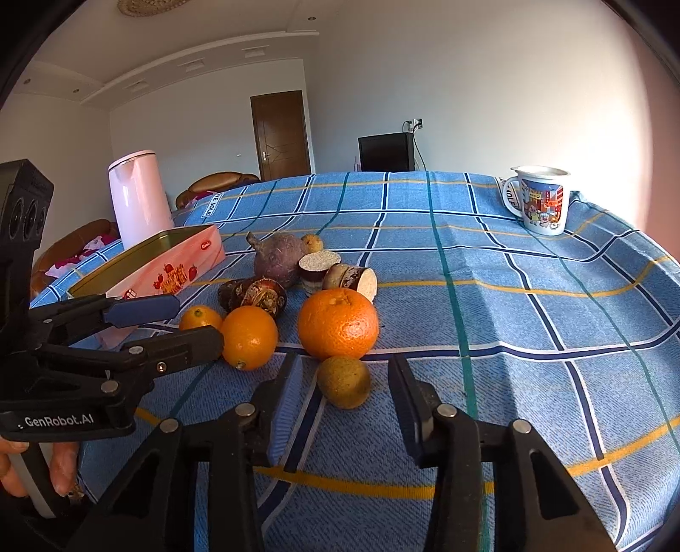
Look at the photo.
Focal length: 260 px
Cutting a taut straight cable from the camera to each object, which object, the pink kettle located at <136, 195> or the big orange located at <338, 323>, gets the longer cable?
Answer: The pink kettle.
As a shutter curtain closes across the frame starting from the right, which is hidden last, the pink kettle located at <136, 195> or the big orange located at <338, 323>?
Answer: The pink kettle.
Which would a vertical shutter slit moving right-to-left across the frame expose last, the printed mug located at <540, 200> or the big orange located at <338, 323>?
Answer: The big orange.
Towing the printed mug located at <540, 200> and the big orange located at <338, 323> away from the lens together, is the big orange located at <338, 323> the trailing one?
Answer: Yes.
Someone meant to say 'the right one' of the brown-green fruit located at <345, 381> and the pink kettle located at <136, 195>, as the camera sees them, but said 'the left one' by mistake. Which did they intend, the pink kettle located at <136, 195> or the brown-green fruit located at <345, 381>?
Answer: The brown-green fruit.
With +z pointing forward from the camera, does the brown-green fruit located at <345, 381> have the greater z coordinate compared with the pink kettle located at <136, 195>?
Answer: No.
